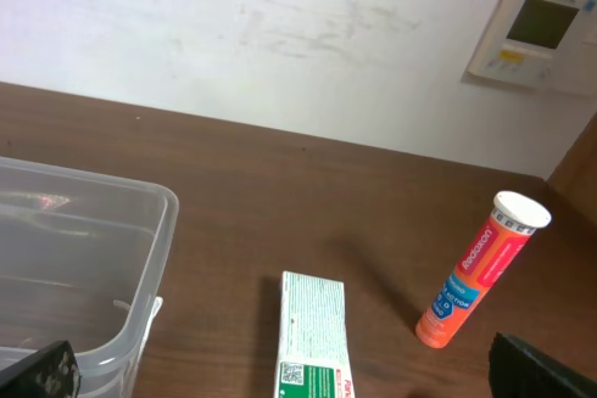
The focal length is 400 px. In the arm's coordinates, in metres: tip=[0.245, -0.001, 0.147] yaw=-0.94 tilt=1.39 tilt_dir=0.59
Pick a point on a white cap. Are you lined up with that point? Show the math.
White cap: at (515, 205)
Going straight down, the gripper lands: below the picture
Offset right in the picture ≈ 0.167 m
Offset up in the picture ≈ 0.154 m
Picture right, in the arm's axes = (cos(yaw), sin(yaw)) = (cos(-0.94), sin(-0.94)) = (0.590, -0.808)
Picture up, in the arm's axes = (-sin(yaw), cos(yaw)) = (0.808, 0.590)
Move = offset right × picture right + offset up × picture up = 0.167 × (0.590, -0.808) + 0.154 × (0.808, 0.590) = (0.223, -0.044) m
Target = tip + move = (0.245, -0.001) + (0.223, -0.044) = (0.468, -0.045) m
Length of the move = √(0.223² + (-0.044)²) = 0.227 m
Lined up (within 0.02 m)? 0.227 ≥ 0.02, so no
